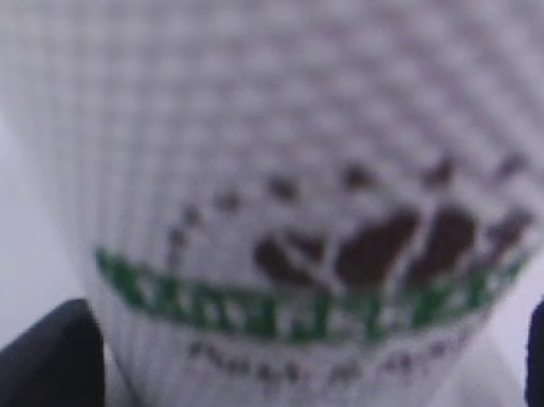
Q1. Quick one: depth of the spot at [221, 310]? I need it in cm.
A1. 7.3cm.

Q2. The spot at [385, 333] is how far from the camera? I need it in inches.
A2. 2.9in.

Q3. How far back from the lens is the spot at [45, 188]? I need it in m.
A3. 0.159m.

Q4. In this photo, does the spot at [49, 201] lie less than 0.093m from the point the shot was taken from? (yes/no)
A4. No.

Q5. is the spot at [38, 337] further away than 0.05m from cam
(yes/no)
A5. Yes.

